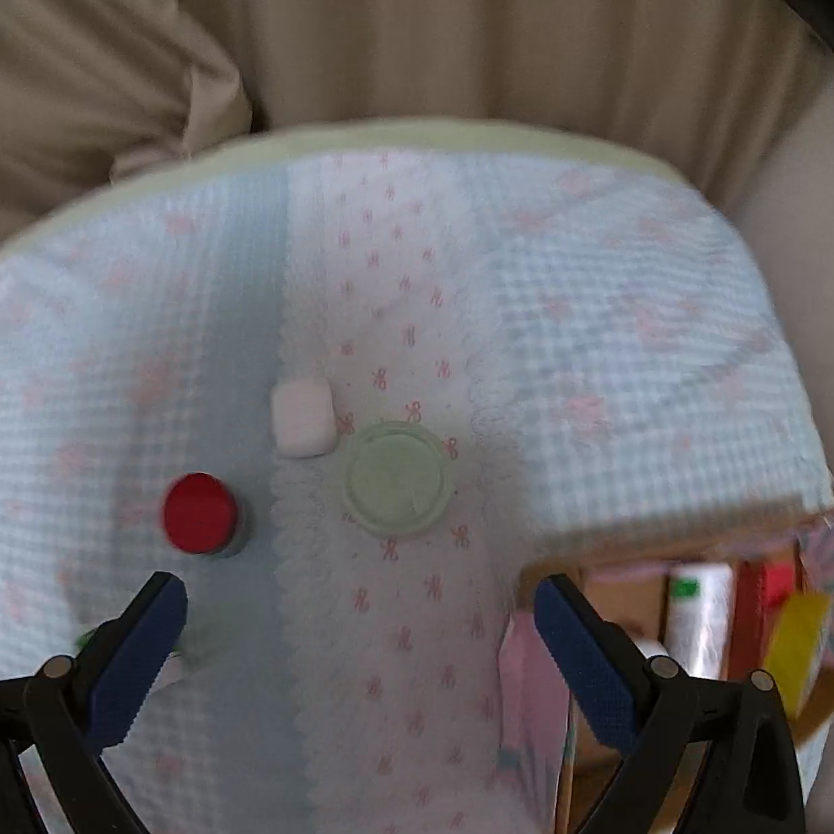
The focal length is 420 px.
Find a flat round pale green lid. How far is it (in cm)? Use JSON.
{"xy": [396, 478], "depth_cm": 24.5}
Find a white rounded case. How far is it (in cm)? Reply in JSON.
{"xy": [300, 417], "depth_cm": 28.6}
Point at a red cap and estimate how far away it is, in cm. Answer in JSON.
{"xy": [199, 513], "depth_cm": 24.8}
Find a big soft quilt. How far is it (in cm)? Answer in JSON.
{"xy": [592, 324], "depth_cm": 29.1}
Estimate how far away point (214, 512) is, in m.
0.25
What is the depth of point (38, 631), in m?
0.26
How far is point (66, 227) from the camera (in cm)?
41.5
